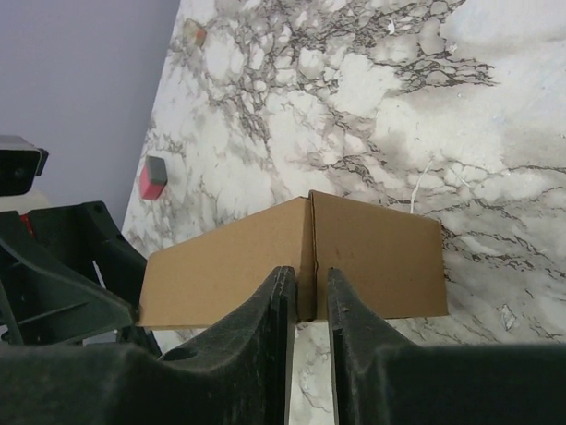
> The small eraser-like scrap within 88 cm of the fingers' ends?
Yes
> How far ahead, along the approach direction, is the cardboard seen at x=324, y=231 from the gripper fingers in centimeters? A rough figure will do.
About 2 cm
